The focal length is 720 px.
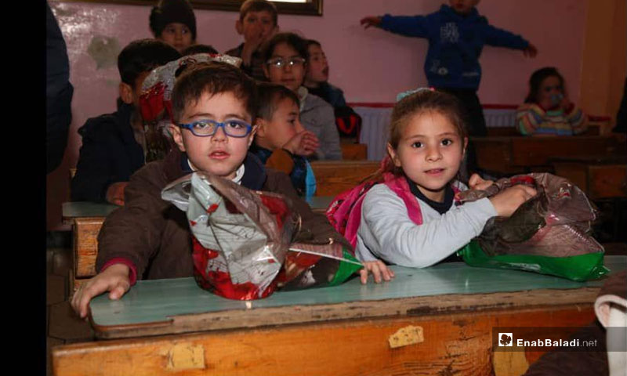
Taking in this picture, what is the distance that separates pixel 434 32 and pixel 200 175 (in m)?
5.30

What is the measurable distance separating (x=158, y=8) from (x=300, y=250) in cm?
377

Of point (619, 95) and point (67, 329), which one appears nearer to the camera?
point (67, 329)

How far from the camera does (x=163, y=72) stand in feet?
8.29

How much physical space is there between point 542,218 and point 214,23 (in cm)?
451

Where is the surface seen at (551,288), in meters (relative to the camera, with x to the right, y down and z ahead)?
(0.51, 0.22, 1.53)

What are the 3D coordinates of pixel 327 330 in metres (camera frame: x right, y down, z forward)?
(0.02, 0.26, 1.30)

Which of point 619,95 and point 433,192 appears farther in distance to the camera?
point 619,95

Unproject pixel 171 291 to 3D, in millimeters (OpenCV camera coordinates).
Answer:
(-288, 210, 1447)

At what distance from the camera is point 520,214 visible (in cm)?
171

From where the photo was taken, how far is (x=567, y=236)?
1661 mm

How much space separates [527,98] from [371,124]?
161 cm

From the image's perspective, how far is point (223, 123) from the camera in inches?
72.1

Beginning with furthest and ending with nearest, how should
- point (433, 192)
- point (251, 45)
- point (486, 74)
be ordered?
point (486, 74), point (251, 45), point (433, 192)

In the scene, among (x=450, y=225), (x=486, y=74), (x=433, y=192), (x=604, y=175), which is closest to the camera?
(x=450, y=225)

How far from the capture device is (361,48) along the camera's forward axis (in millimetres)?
6301

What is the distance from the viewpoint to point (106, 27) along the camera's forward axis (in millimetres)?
5441

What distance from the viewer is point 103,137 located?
2941 mm

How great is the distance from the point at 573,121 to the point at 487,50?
1.04 m

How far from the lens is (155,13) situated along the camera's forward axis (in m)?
4.83

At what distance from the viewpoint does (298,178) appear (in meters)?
3.00

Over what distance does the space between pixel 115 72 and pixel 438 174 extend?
403cm

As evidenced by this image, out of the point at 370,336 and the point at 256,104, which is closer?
the point at 370,336
